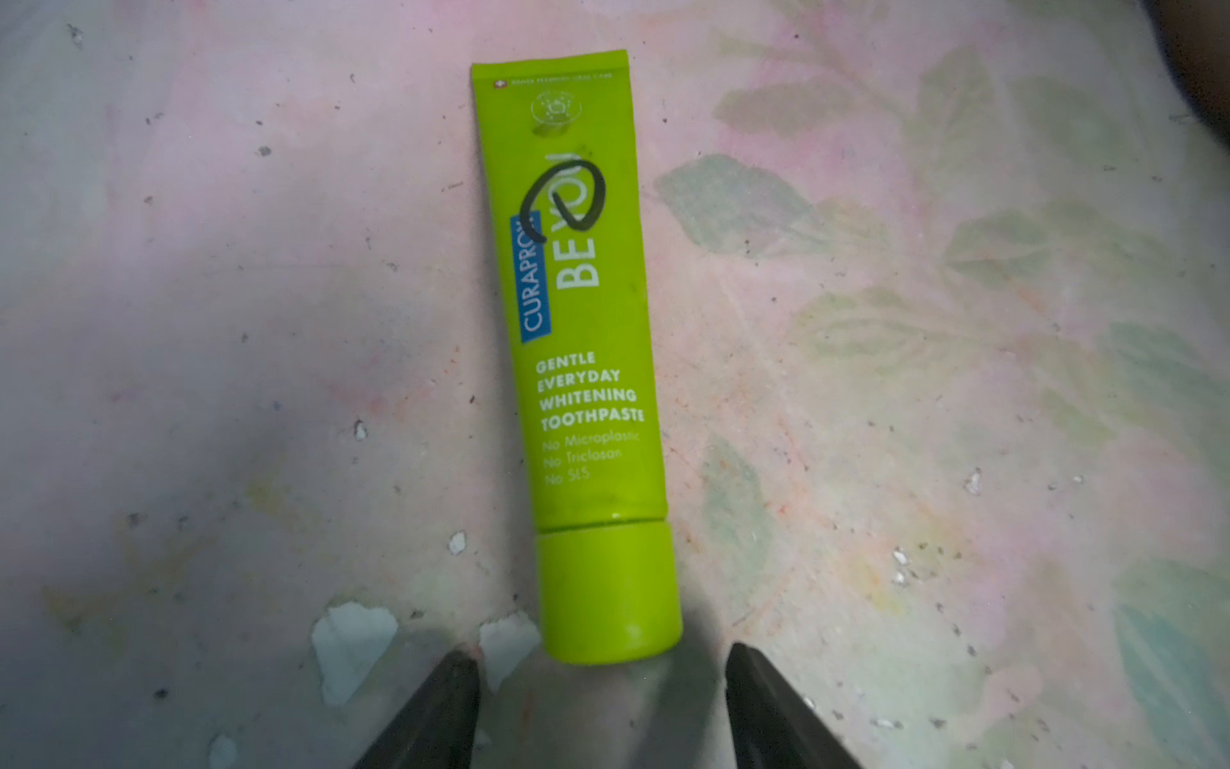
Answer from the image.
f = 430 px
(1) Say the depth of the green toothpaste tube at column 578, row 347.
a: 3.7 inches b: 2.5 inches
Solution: a: 3.7 inches
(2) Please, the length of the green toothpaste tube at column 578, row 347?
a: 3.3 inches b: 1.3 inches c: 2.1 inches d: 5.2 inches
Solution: d: 5.2 inches
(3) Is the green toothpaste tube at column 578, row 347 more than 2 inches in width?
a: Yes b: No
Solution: b: No
